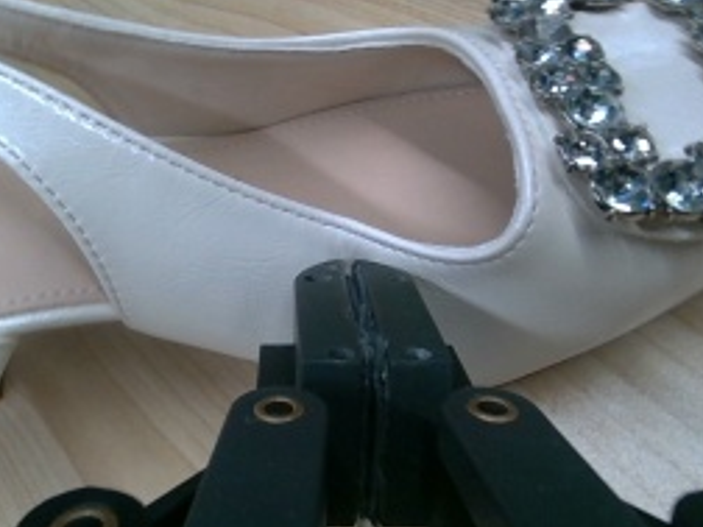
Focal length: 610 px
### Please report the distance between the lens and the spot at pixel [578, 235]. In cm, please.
~10.0 cm

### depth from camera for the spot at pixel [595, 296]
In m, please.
~0.108 m

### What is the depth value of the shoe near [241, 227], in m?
~0.103 m

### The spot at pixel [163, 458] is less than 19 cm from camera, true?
Yes

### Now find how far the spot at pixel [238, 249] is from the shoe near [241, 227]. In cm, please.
~0.4 cm

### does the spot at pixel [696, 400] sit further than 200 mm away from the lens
No

